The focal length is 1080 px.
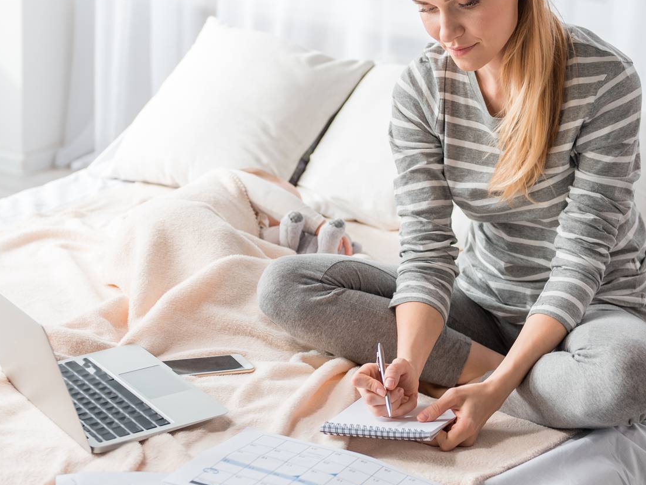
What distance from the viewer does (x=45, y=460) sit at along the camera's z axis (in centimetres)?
133

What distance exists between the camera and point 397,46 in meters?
2.88

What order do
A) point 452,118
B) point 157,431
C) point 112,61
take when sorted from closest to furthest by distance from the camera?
point 157,431 → point 452,118 → point 112,61

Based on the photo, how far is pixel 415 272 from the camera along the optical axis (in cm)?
163

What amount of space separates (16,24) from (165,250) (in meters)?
1.79

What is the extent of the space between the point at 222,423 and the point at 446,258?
438 mm

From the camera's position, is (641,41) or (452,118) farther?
(641,41)

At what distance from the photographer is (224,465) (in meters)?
1.31

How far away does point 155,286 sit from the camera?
1782 mm

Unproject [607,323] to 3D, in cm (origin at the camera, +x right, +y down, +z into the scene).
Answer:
(40, 11, 153)

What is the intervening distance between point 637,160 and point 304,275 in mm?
524

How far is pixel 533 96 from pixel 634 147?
16 cm

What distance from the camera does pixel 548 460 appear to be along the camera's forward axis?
1.41 m

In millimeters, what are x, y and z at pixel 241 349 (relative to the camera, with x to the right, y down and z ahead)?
(-124, 163, 1674)

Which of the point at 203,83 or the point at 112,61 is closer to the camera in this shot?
the point at 203,83

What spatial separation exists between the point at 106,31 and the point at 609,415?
238 centimetres

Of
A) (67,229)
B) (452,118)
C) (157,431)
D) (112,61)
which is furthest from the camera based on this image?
(112,61)

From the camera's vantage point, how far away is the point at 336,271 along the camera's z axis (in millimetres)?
1696

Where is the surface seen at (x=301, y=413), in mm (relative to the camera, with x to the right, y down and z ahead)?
(-30, 230, 1480)

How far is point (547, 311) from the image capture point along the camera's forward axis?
4.99 feet

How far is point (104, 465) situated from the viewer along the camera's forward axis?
1326 millimetres

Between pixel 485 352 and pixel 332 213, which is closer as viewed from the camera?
pixel 485 352

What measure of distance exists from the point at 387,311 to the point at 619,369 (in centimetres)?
37
